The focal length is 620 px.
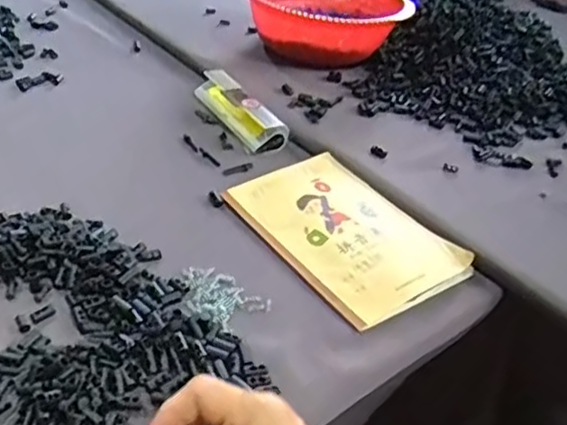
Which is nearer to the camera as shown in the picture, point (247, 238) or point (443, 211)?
point (247, 238)

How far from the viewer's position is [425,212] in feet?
2.20

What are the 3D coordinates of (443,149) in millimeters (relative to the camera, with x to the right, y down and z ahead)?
(186, -75, 739)

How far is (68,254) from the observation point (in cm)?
51.8

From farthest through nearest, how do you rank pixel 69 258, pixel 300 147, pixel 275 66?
pixel 275 66 > pixel 300 147 > pixel 69 258

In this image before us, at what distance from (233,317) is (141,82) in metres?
0.46

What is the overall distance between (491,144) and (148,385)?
1.719 ft

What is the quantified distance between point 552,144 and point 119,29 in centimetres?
66.3

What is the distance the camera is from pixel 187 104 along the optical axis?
2.590ft

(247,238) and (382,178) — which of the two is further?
(382,178)

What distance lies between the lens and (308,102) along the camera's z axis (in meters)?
0.78

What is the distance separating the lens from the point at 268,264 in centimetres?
56.7

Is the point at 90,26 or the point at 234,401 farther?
the point at 90,26

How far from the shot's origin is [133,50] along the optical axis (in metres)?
0.92

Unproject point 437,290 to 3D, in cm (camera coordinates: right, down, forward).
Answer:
(13.7, 6.9, 56.5)

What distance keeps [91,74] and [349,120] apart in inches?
14.49

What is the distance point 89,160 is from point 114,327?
274 mm

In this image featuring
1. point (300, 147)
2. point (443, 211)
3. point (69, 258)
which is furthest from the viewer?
point (300, 147)

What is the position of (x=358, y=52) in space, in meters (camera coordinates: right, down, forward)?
(0.100, -0.217, 0.841)

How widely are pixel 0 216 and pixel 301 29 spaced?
46.3 cm

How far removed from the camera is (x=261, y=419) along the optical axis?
311 millimetres

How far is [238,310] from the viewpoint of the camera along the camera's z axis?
0.51 metres

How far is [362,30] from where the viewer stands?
0.80m
